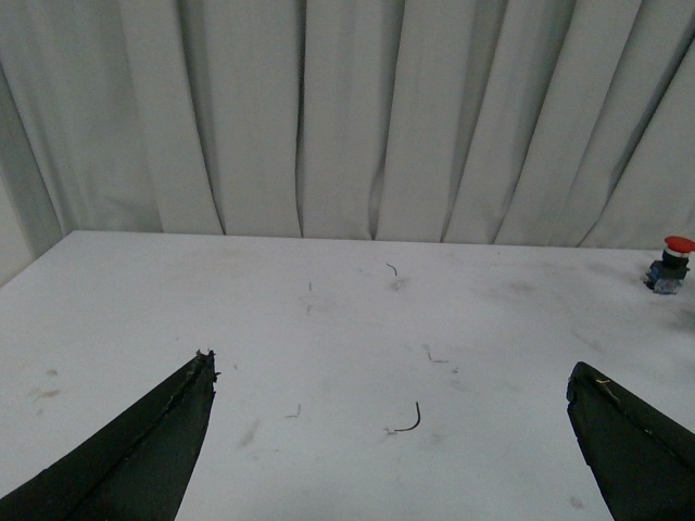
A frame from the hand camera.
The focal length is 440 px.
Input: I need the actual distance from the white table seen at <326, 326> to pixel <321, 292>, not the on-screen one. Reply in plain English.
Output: The distance separating the white table seen at <326, 326> and pixel <321, 292> is roughly 0.069 m.
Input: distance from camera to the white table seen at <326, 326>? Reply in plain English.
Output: The camera is separated from the white table seen at <326, 326> by 0.512 m.
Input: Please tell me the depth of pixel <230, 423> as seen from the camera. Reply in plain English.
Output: The depth of pixel <230, 423> is 0.386 m.
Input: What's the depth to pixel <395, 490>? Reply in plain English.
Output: The camera sees pixel <395, 490> at a depth of 0.341 m.
